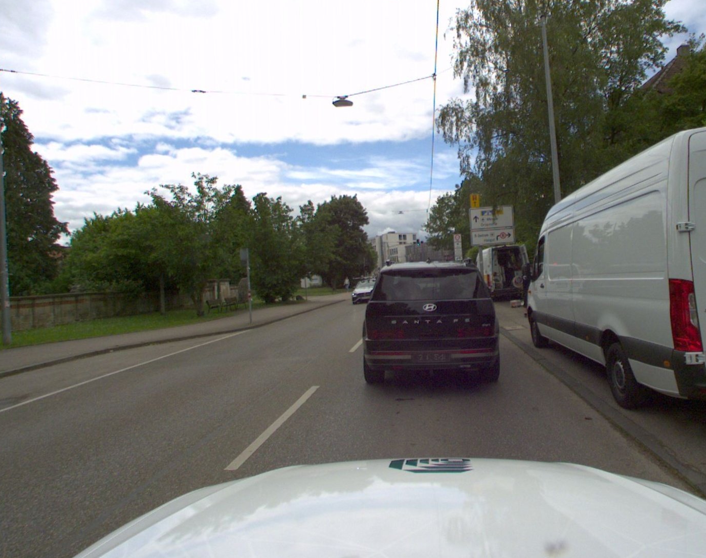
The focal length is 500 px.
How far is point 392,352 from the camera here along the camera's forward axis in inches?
245

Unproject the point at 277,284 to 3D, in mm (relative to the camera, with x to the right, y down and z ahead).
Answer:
(-4698, 356, 34270)

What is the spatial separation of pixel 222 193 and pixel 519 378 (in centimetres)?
1944

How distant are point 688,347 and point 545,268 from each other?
4.31 metres

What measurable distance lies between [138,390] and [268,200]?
25030 mm

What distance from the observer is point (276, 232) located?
3466cm

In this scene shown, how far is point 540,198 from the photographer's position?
63.5 ft

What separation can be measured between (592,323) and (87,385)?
830 cm

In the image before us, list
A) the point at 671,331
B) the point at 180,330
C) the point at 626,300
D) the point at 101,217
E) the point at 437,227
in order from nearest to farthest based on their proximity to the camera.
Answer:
the point at 671,331 → the point at 626,300 → the point at 180,330 → the point at 101,217 → the point at 437,227

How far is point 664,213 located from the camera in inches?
149

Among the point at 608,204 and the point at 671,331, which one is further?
the point at 608,204

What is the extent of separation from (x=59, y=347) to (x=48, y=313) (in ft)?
28.6

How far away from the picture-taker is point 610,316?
5030mm

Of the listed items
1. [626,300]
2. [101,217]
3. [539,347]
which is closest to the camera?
[626,300]

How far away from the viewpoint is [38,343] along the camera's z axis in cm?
1617

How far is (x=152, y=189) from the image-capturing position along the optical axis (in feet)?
75.3

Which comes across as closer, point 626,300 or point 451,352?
point 626,300

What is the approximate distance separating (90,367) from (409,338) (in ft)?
27.8

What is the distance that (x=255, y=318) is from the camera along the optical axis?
23.4 m

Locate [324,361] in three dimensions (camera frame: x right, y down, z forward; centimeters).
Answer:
(-43, 145, 913)

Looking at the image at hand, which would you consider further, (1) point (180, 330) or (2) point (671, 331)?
(1) point (180, 330)

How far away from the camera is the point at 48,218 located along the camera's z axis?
175ft

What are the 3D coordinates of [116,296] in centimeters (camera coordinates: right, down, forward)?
(-1191, 86, 2782)
